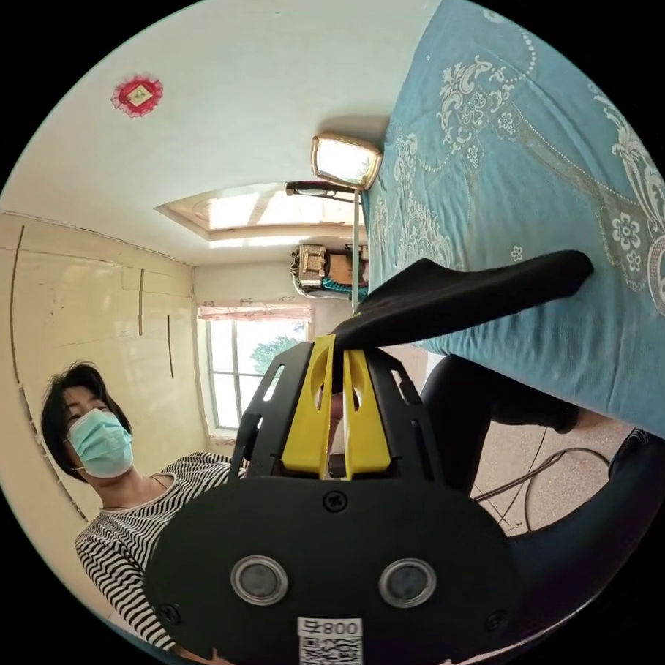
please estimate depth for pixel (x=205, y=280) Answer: Roughly 12.7 ft.
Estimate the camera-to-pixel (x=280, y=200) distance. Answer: Pixel (x=280, y=200) sits about 6.5 ft away.
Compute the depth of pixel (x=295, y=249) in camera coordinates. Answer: 10.5 ft or so.
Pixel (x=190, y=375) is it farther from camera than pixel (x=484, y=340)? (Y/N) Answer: Y
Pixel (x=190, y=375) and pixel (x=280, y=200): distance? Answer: Straight line: 13.2 ft.
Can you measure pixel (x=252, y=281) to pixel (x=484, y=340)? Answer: approx 13.5 ft
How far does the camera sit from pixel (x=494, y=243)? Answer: Somewhere near 1.0 ft.
